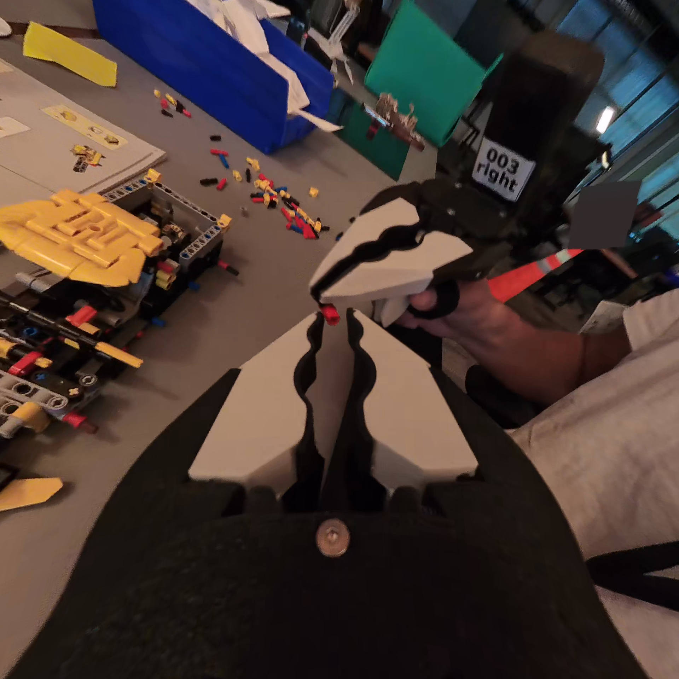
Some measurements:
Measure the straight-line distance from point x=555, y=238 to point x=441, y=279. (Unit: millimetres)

About 3980 millimetres

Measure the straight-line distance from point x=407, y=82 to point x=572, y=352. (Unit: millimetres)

About 1224 millimetres

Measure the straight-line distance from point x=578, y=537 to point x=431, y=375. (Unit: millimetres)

About 228 millimetres

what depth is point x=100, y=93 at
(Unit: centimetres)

About 33.1 centimetres

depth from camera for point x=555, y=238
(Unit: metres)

About 3.185 metres

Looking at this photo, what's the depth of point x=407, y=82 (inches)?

About 42.1 inches

